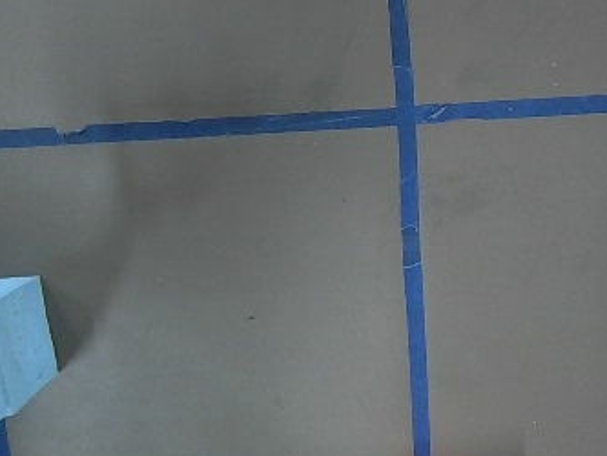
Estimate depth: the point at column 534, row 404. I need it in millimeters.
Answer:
482 mm
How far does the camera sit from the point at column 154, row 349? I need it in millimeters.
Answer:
499 mm
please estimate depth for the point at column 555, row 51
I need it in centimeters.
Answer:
44.3 cm
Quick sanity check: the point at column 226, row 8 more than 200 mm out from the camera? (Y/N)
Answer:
Y
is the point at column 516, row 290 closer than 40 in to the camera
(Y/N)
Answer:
Y
